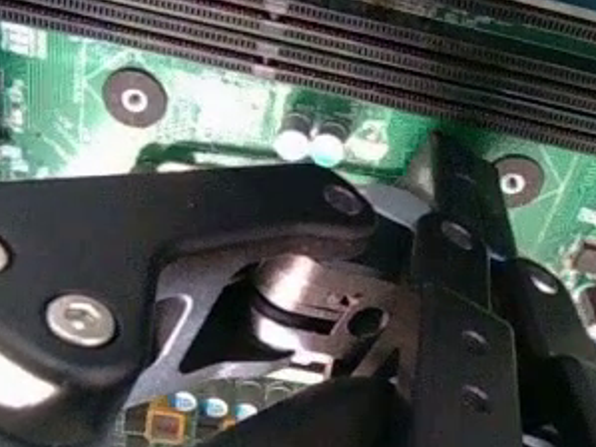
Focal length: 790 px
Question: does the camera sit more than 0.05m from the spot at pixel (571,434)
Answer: Yes.

